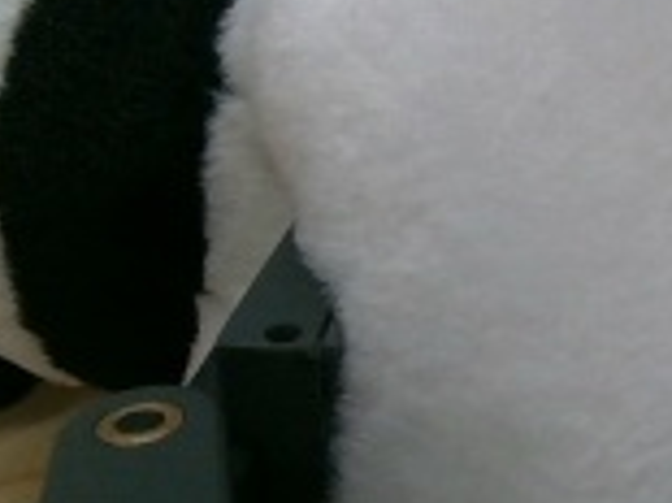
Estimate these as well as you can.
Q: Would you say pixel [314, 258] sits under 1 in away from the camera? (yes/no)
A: no
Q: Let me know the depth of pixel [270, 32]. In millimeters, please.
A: 84 mm
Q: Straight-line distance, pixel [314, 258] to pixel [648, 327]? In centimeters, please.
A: 3 cm
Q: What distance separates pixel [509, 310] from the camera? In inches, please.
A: 3 in
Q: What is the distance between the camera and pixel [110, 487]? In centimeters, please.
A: 7 cm
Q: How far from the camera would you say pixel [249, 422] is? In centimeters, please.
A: 8 cm
